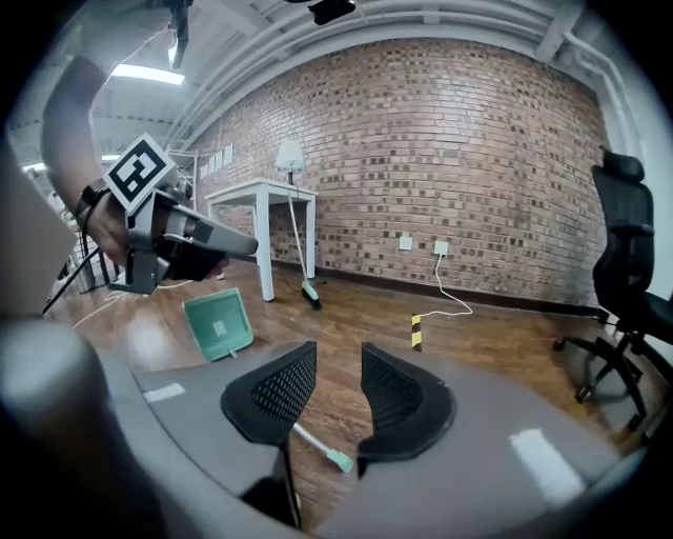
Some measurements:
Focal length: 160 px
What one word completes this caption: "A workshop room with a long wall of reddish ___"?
Brick
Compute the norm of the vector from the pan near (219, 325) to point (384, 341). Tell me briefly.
29.1in or so.
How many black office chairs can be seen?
Just one
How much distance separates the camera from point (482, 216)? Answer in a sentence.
The depth is 33.5in.
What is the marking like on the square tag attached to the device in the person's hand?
It has a blocky black-and-white pattern with a white border, like a printed code marker.
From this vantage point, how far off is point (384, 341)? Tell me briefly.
Depth: 26.8in.
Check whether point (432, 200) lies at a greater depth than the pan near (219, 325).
Yes
